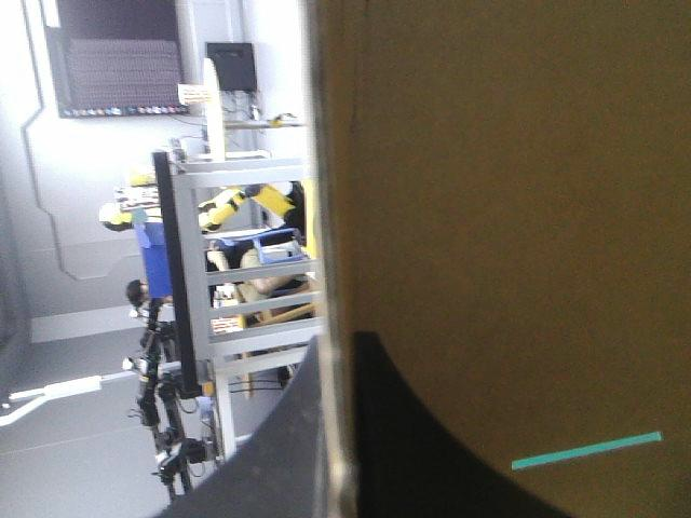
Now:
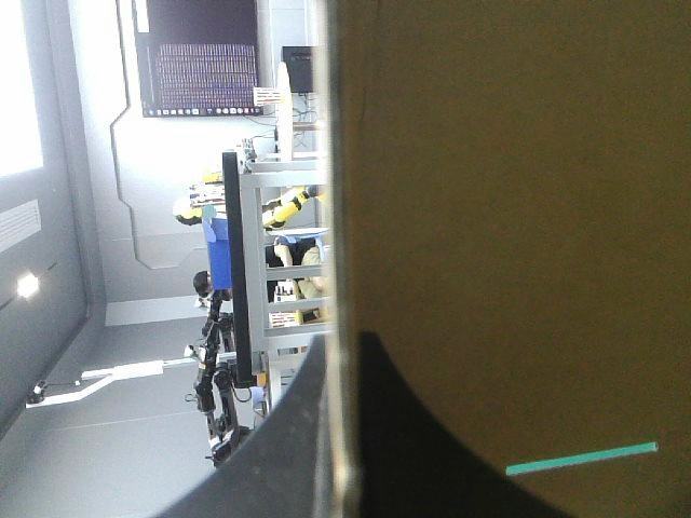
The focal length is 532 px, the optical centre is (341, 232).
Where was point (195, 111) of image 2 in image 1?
[116, 111]
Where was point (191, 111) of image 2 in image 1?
[112, 111]
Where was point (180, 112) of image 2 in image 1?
[100, 112]
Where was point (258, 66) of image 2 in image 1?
[181, 63]
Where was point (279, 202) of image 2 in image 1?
[213, 204]
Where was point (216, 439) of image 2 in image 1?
[163, 454]
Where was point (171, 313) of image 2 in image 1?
[103, 325]
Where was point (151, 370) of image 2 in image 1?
[88, 387]
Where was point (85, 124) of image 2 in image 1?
out of view
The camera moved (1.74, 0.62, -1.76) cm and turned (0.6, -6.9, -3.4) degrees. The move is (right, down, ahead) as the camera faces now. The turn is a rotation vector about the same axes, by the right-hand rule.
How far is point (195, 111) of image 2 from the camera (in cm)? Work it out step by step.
Match in image 1: (116, 111)
Lens distortion: small
Without the rotation = (116, 111) rotated by (-0.6, 6.9, 3.4) degrees = (196, 111)
Parallax in x = 196 - 195 = 1 px, too small to triangulate
Estimated depth: about 396.9 cm
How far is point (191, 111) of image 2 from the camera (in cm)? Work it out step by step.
Match in image 1: (112, 111)
Lens distortion: small
Without the rotation = (112, 111) rotated by (-0.6, 6.9, 3.4) degrees = (192, 111)
Parallax in x = 192 - 191 = 1 px, too small to triangulate
Estimated depth: about 396.4 cm
